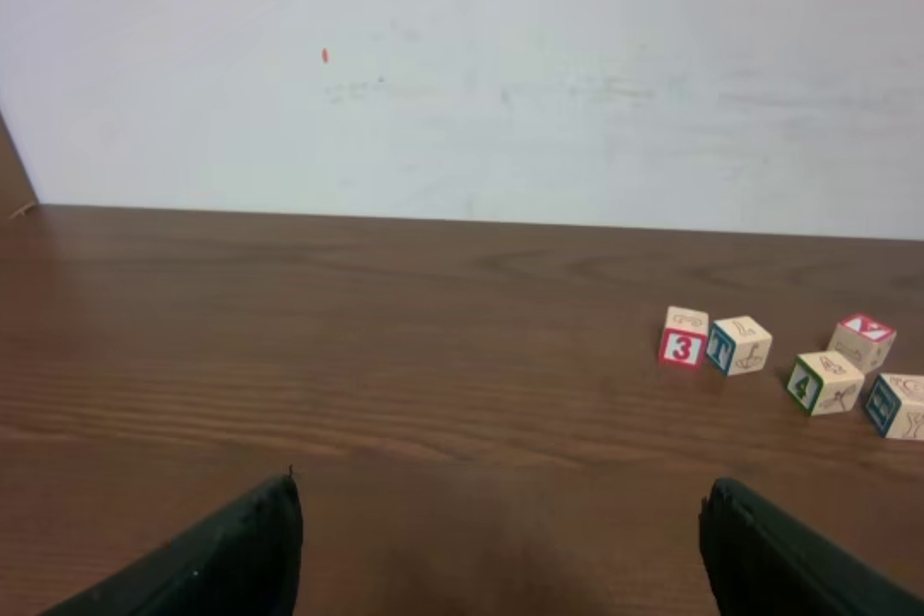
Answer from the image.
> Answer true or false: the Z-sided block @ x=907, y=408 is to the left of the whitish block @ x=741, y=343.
false
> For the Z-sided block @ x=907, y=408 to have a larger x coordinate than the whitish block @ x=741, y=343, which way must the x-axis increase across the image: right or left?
right
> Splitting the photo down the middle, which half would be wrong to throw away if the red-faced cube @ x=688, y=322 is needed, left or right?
right
